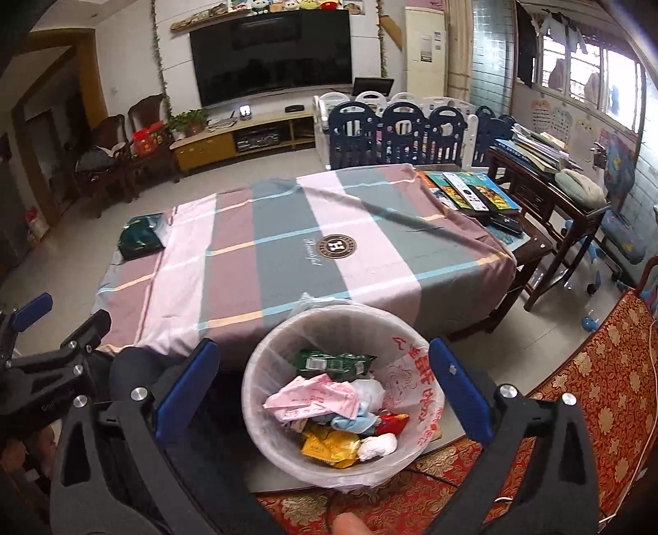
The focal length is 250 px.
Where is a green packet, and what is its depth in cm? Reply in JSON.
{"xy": [346, 366], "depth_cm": 38.1}
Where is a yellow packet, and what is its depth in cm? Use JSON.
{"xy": [337, 448], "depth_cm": 32.3}
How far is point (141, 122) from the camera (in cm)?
195.3
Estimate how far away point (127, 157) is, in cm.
183.9
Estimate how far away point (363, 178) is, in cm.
76.6
